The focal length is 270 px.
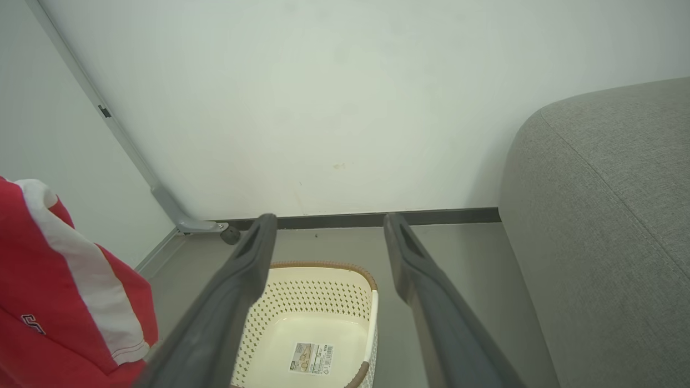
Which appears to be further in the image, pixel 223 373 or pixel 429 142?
pixel 429 142

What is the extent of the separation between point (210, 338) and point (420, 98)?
59.2 centimetres

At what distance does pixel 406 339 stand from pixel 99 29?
986mm

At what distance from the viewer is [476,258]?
0.623 m

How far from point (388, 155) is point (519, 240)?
13.03 inches

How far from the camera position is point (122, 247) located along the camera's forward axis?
0.773 metres

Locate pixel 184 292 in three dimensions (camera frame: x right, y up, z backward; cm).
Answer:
(-46.8, -28.6, -76.7)

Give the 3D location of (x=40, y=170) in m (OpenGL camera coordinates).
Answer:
(-0.724, 0.057, -0.616)

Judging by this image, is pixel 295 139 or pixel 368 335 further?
pixel 295 139

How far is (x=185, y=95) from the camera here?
702 millimetres

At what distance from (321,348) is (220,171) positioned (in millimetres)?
580

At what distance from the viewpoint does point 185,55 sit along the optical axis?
2.101 feet

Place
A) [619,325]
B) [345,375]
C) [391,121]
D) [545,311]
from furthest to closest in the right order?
[391,121] > [345,375] > [545,311] > [619,325]

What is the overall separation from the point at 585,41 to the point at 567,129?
0.692ft

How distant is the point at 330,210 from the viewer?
81.1cm

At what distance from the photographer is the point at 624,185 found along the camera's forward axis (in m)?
0.258

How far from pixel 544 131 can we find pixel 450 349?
45.7 centimetres

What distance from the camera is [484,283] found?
22.38 inches

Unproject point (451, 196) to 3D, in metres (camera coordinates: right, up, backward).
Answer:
(0.267, -0.007, -0.692)

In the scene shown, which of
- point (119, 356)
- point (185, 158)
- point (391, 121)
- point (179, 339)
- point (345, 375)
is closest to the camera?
point (179, 339)

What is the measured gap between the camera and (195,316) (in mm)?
66

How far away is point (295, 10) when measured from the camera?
0.536 metres
